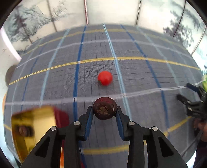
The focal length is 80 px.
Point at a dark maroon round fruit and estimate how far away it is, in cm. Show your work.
Pixel: (105, 110)
Edge pixels: (93, 112), (116, 104)
Apparent size = √((116 − 93)² + (112 − 104)²) = 24 px
Physical size ≈ 3.3 cm
Distance = focal length × physical size / apparent size = 80 × 3.3 / 24 = 11.0 cm
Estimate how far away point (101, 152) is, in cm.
11.3
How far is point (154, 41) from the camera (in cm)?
28.9
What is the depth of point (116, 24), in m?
0.359
